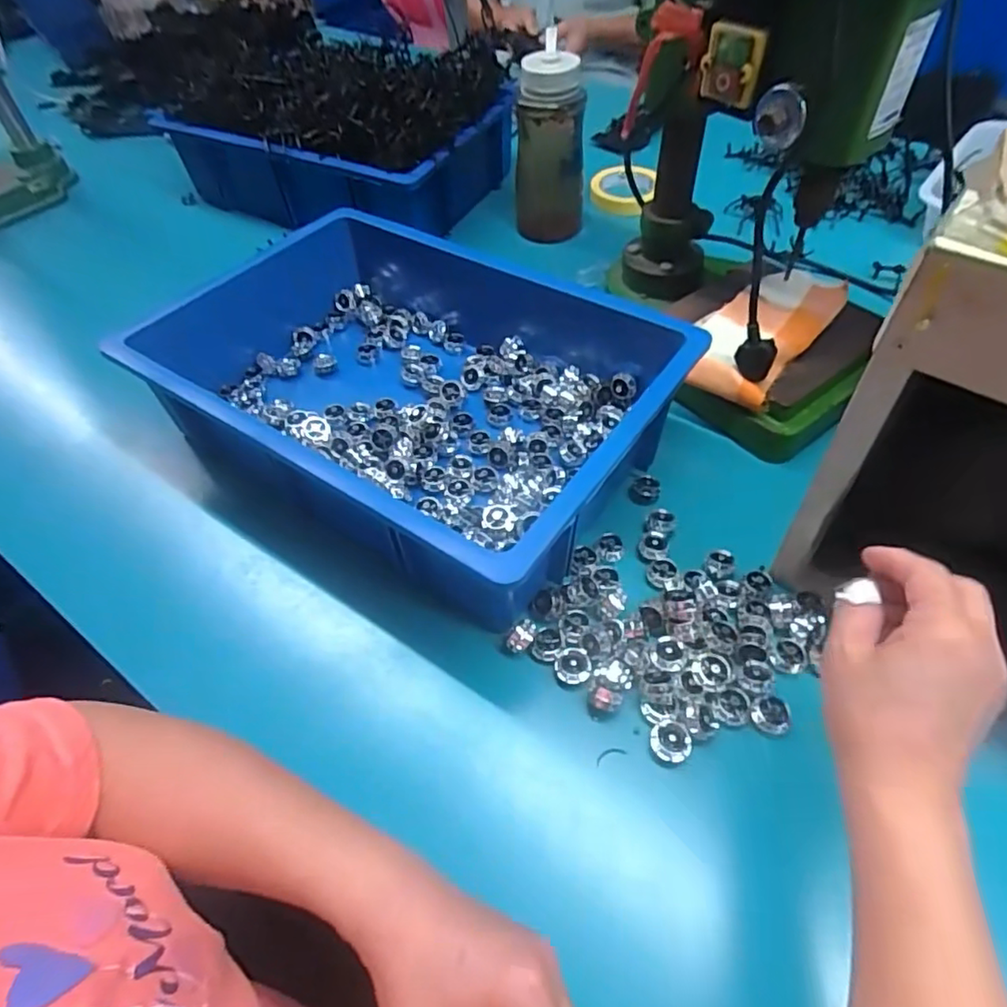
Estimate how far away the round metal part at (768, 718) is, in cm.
40.7
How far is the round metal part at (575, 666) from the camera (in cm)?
43.2
